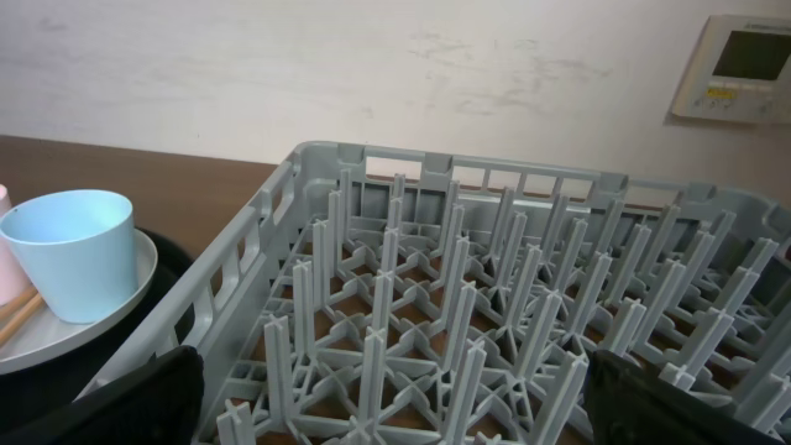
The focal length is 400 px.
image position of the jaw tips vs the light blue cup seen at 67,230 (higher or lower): lower
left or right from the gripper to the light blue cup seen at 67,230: left
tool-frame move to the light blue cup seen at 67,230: left by 0.25 m / down by 0.06 m / forward by 0.20 m
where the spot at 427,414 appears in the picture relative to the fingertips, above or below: below
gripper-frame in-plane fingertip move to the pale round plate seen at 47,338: left by 0.26 m / down by 0.13 m
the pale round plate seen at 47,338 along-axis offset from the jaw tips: 0.16 m
